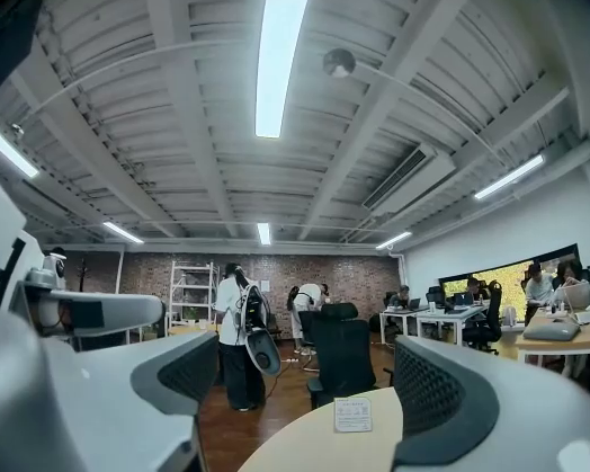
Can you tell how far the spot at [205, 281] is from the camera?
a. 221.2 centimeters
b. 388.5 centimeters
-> b.
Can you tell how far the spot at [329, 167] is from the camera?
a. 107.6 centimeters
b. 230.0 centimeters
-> b.
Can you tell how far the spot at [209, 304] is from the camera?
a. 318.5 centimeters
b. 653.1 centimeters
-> a.
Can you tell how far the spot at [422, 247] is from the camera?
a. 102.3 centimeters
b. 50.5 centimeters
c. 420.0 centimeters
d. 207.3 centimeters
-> c.
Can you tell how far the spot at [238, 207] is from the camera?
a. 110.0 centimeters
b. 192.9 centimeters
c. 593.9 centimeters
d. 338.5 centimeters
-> d.
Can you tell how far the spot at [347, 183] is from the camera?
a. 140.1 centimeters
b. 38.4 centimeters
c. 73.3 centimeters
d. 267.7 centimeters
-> d.
